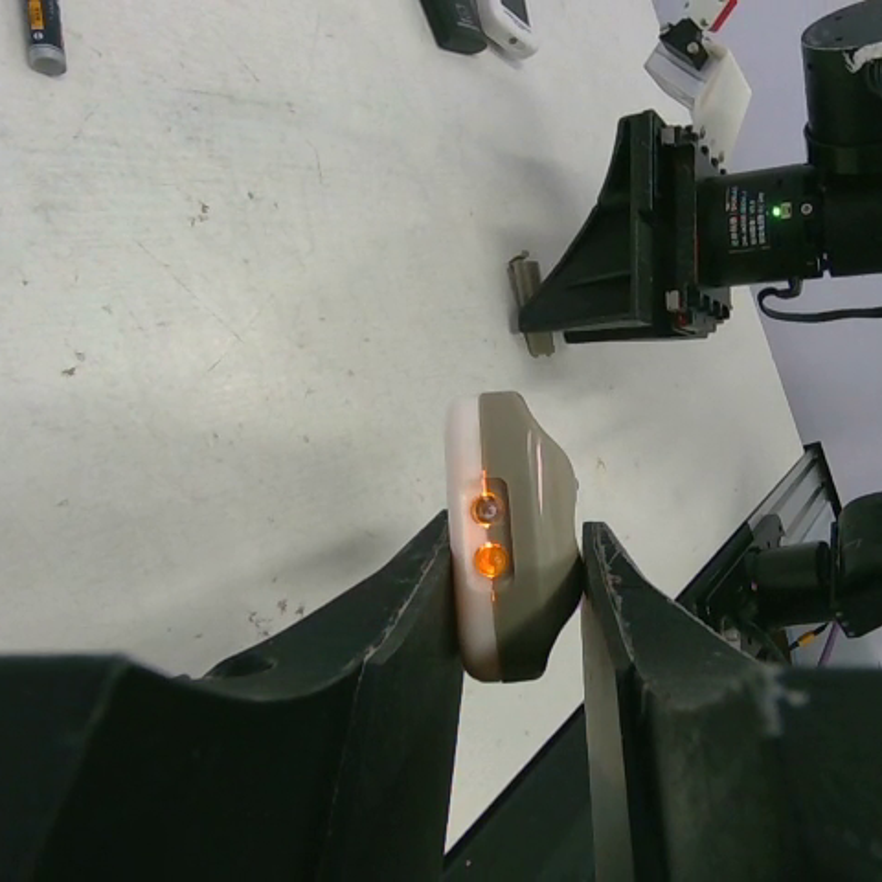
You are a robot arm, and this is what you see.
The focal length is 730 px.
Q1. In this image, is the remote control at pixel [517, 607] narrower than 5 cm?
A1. yes

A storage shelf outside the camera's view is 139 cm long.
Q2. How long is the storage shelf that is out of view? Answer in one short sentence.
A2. The storage shelf is 139 cm long.

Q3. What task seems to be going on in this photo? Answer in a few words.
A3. Robot arms handling a small handheld device

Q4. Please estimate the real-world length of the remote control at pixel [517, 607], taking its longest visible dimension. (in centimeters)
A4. 4.8

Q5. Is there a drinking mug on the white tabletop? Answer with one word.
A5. No

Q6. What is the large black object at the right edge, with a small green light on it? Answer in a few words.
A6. A robot arm with a gripper

